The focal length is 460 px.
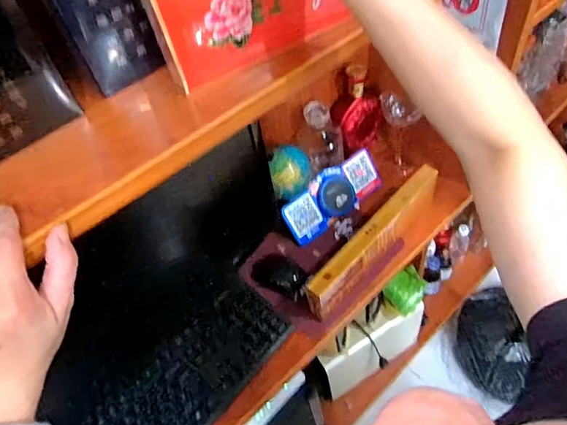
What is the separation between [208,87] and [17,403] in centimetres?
25.6

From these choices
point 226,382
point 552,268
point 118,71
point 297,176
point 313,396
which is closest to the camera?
point 552,268

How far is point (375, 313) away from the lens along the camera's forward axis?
3.728 feet

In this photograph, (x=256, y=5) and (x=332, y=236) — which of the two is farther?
(x=332, y=236)

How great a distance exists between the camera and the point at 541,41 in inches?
40.98

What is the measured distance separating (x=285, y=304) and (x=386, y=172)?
0.369 m

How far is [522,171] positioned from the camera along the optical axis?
12.29 inches

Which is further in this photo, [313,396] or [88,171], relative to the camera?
[313,396]

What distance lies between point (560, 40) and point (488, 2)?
51.8 centimetres

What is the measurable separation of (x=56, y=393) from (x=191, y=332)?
19.0cm

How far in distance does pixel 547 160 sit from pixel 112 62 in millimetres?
334

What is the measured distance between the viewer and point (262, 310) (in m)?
0.771

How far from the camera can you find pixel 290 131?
876 millimetres

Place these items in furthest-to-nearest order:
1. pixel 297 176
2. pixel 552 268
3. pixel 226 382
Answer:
1. pixel 297 176
2. pixel 226 382
3. pixel 552 268

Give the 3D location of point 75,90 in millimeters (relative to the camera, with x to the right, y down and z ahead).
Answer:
(-157, -94, 369)

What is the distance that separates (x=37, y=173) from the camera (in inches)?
14.27

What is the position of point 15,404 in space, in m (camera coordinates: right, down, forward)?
(-0.165, 0.119, 0.312)

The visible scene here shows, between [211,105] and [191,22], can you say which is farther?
[211,105]

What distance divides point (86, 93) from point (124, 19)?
6.5 centimetres

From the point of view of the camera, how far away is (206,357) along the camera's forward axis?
732 millimetres

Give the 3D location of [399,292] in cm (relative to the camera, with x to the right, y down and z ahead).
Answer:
(27.7, 19.0, 108.6)

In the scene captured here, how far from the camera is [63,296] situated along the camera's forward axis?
0.314 meters

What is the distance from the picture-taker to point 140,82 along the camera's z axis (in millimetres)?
394
